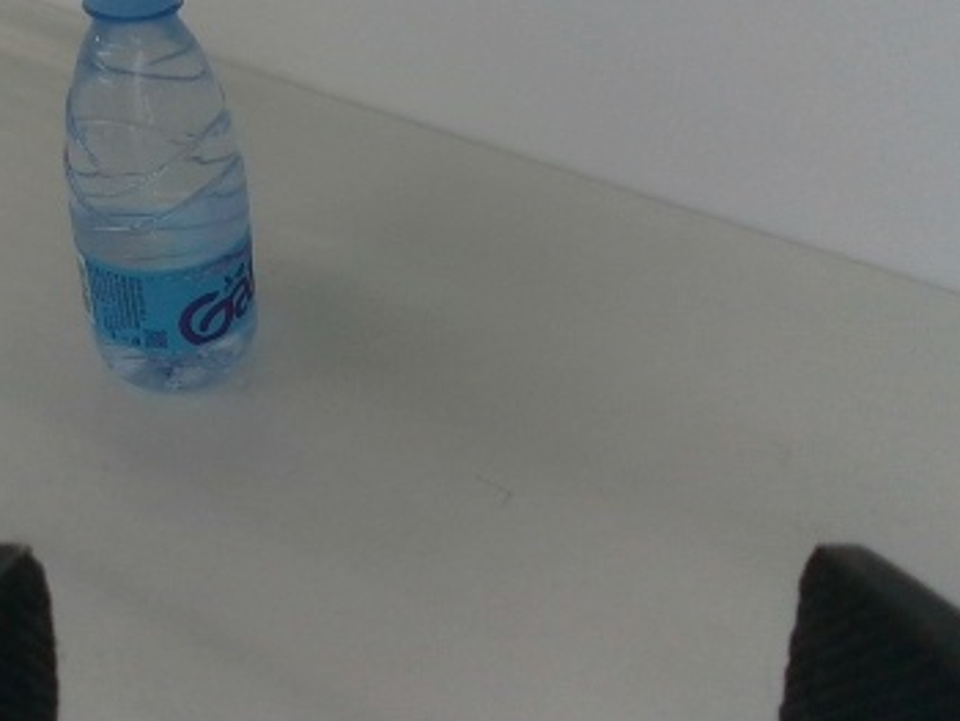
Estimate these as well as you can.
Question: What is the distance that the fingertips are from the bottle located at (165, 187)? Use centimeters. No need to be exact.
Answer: 32 centimeters.

